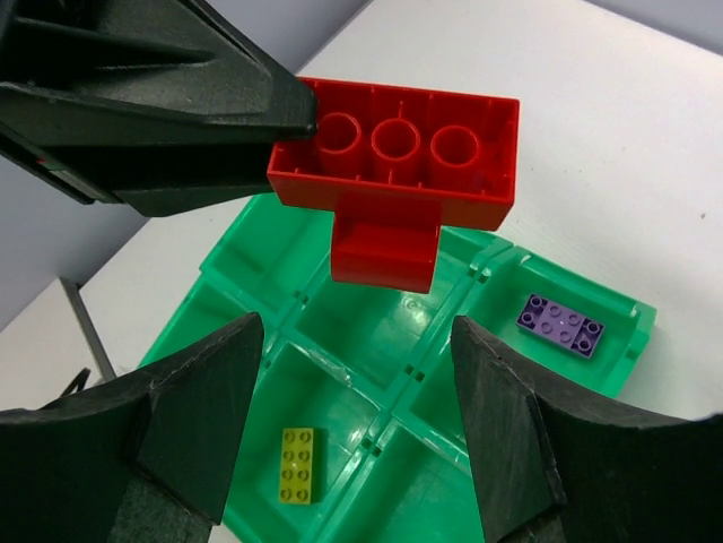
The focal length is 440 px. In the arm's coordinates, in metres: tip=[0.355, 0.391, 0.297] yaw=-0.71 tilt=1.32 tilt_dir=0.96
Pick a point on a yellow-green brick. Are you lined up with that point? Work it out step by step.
Yellow-green brick: at (297, 440)
Spot straight below the gripper: (474, 413)
Error right in the image ≈ -0.160 m
Error up in the image ≈ -0.022 m
Image right, in the arm's axes = (cos(yaw), sin(yaw)) = (cos(-0.71), sin(-0.71)) = (0.758, -0.652)
Image up, in the arm's axes = (-sin(yaw), cos(yaw)) = (0.652, 0.758)
Move = error right · image right + error up · image up = -0.160 · (0.758, -0.652) + (-0.022) · (0.652, 0.758) = (-0.136, 0.088) m
Target = tip + move = (0.355, 0.391) + (-0.136, 0.088) = (0.219, 0.479) m
Length of the move = √((-0.136)² + 0.088²) = 0.162 m
Lined up (within 0.02 m)? 0.162 ≥ 0.02, so no
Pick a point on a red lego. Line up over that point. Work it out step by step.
Red lego: at (404, 163)
Spot straight below the gripper: (474, 413)
Error right in the image ≈ 0.030 m, after correcting for the viewing angle (in raw pixels, the point is left of the landing spot)
Error up in the image ≈ 0.027 m
Image right, in the arm's axes = (cos(yaw), sin(yaw)) = (cos(-0.71), sin(-0.71)) = (0.758, -0.652)
Image up, in the arm's axes = (-sin(yaw), cos(yaw)) = (0.652, 0.758)
Move = error right · image right + error up · image up = 0.030 · (0.758, -0.652) + 0.027 · (0.652, 0.758) = (0.040, 0.001) m
Target = tip + move = (0.355, 0.391) + (0.040, 0.001) = (0.395, 0.392) m
Length of the move = √(0.040² + 0.001²) = 0.040 m
Lined up already (within 0.02 m)? 0.040 ≥ 0.02, so no
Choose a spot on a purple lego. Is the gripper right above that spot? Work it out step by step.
Purple lego: at (554, 321)
Spot straight below the gripper: (474, 413)
Error right in the image ≈ 0.075 m
Error up in the image ≈ 0.068 m
Image right, in the arm's axes = (cos(yaw), sin(yaw)) = (cos(-0.71), sin(-0.71)) = (0.758, -0.652)
Image up, in the arm's axes = (-sin(yaw), cos(yaw)) = (0.652, 0.758)
Move = error right · image right + error up · image up = 0.075 · (0.758, -0.652) + 0.068 · (0.652, 0.758) = (0.101, 0.003) m
Target = tip + move = (0.355, 0.391) + (0.101, 0.003) = (0.456, 0.394) m
Length of the move = √(0.101² + 0.003²) = 0.101 m
Lined up (within 0.02 m)? 0.101 ≥ 0.02, so no
